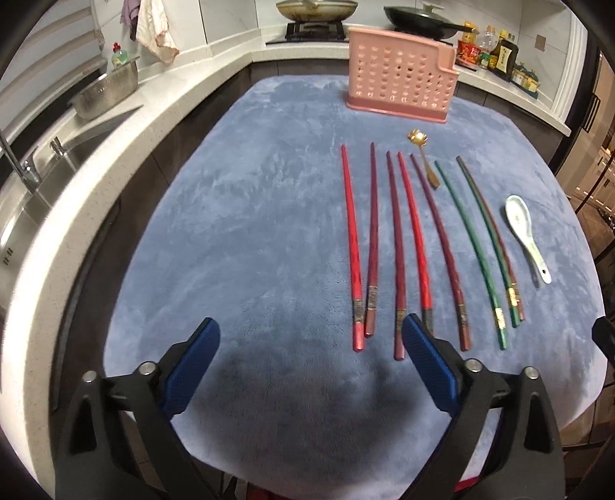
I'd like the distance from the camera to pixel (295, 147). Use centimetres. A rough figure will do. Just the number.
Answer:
29
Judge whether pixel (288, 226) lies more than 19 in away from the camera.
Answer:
no
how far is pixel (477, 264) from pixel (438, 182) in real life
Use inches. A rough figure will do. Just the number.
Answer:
4
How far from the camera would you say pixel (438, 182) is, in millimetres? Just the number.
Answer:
241
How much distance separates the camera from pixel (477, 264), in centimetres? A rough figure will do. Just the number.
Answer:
19
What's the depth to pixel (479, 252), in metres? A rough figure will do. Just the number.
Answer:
0.19
